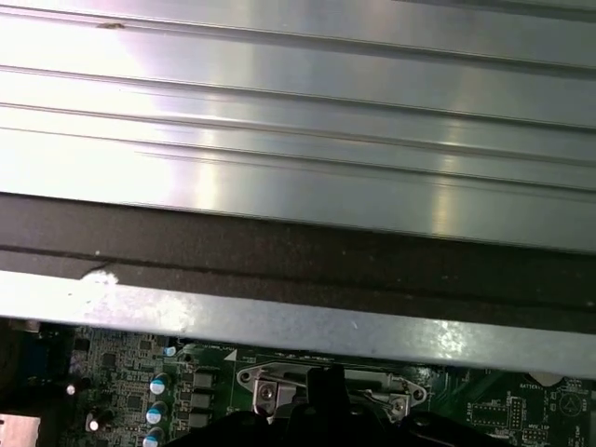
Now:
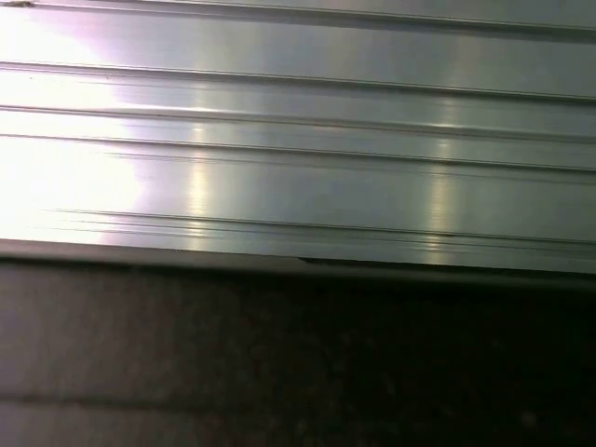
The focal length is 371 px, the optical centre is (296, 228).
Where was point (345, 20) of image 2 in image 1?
[369, 50]
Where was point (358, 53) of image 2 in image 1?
[379, 78]
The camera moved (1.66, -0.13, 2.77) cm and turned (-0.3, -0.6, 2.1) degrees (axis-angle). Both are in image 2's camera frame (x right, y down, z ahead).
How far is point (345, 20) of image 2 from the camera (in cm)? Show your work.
Match in image 1: (369, 50)
Lens distortion: small
With the camera's turn undone = (369, 50) rotated by (0.3, 0.6, -2.1) degrees = (367, 45)
Shift in y = 45 - 20 = 25 px
Pixels from centre = 45 - 228 = -183 px
Depth = (focal length · move down - pixels from centre · move ahead) / shift = (371 · (-0.13) - (-183) · 2.77) / 25 = (-48.23 - (-506.91)) / 25 = 458.68 / 25 = 18.3 cm
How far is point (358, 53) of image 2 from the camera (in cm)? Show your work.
Match in image 1: (379, 78)
Lens distortion: small
With the camera's turn undone = (379, 78) rotated by (0.3, 0.6, -2.1) degrees = (378, 72)
Shift in x = 378 - 358 = 20 px
Pixels from centre = 378 - 296 = 82 px
Depth = (focal length · move right - pixels from centre · move ahead) / shift = (371 · 1.66 - 82 · 2.77) / 20 = (615.86 - 227.14) / 20 = 388.72 / 20 = 19.4 cm
